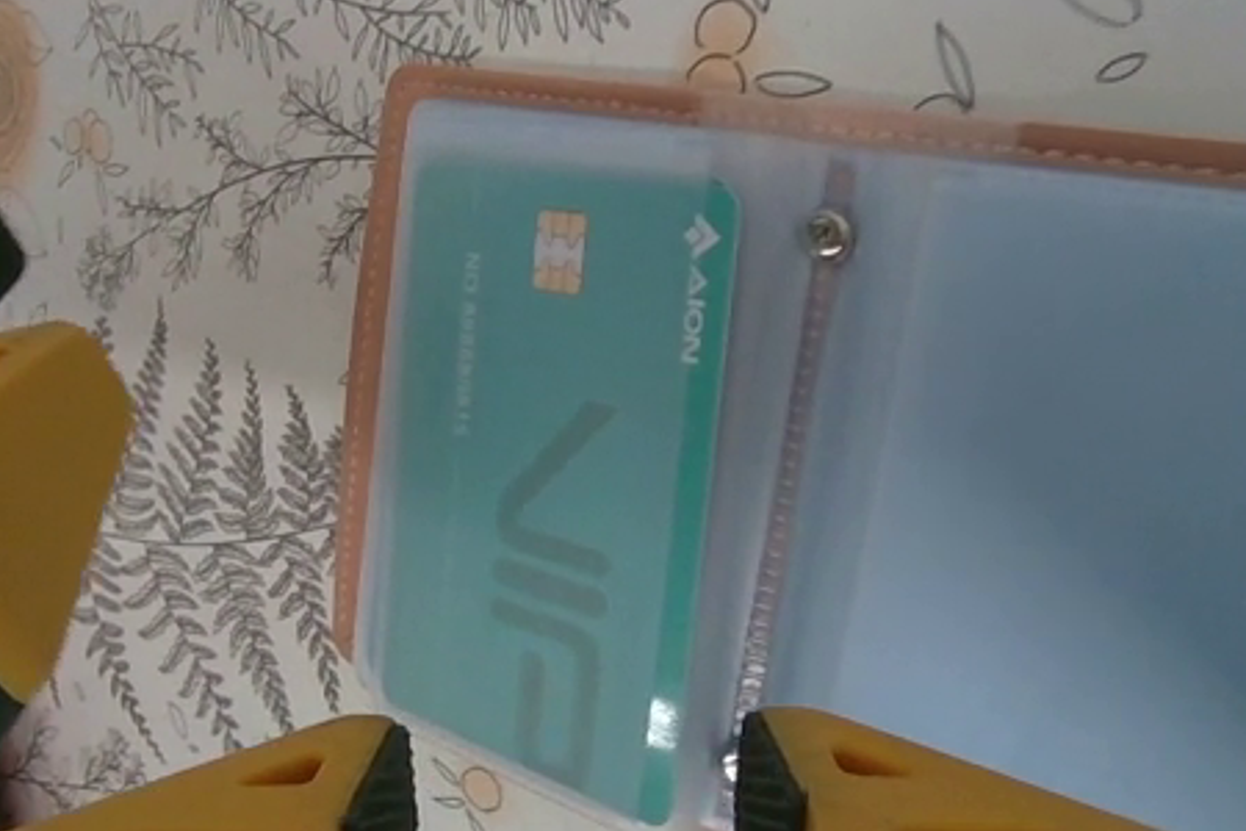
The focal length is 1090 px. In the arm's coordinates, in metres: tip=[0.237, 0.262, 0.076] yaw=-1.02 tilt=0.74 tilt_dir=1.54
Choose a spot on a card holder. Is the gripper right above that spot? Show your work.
Card holder: at (1081, 494)
Where the gripper would land: (845, 610)
Error right in the picture ≈ 0.028 m
Error up in the picture ≈ 0.018 m
Picture right, in the arm's axes = (cos(yaw), sin(yaw)) = (cos(-1.02), sin(-1.02)) = (0.523, -0.852)
Picture up, in the arm's axes = (-sin(yaw), cos(yaw)) = (0.852, 0.523)
Move = error right · picture right + error up · picture up = 0.028 · (0.523, -0.852) + 0.018 · (0.852, 0.523) = (0.030, -0.014) m
New position = tip + move = (0.237, 0.262) + (0.030, -0.014) = (0.267, 0.248) m
Length of the move = √(0.030² + (-0.014)²) = 0.033 m
Lined up (within 0.02 m)? 0.033 ≥ 0.02, so no
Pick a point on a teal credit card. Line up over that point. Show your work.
Teal credit card: at (571, 295)
Where the gripper would land: (845, 610)
Error right in the picture ≈ -0.039 m
Error up in the picture ≈ 0.040 m
Picture right, in the arm's axes = (cos(yaw), sin(yaw)) = (cos(-1.02), sin(-1.02)) = (0.523, -0.852)
Picture up, in the arm's axes = (-sin(yaw), cos(yaw)) = (0.852, 0.523)
Move = error right · picture right + error up · picture up = -0.039 · (0.523, -0.852) + 0.040 · (0.852, 0.523) = (0.014, 0.054) m
New position = tip + move = (0.237, 0.262) + (0.014, 0.054) = (0.251, 0.316) m
Length of the move = √(0.014² + 0.054²) = 0.056 m
Lined up already (within 0.02 m)? 0.056 ≥ 0.02, so no
